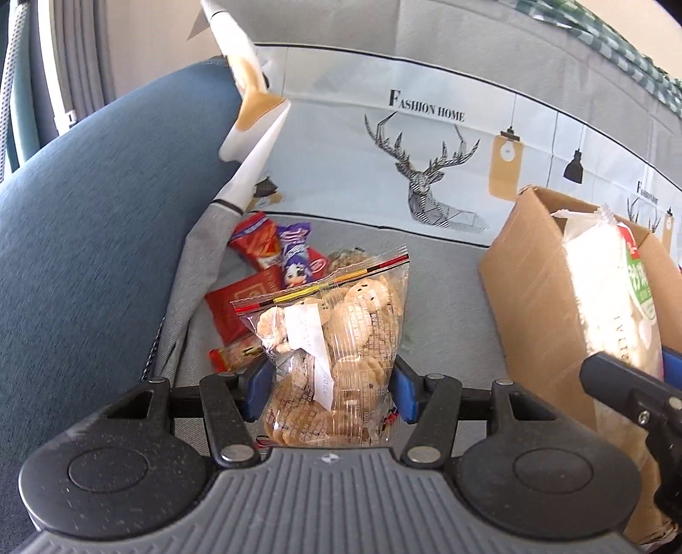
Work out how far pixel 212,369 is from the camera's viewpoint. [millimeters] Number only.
242
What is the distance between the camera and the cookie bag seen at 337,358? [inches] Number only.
4.9
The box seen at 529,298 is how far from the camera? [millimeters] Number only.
259
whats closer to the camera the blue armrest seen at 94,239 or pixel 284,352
pixel 284,352
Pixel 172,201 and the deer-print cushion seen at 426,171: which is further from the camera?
deer-print cushion seen at 426,171
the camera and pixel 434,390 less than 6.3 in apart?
yes
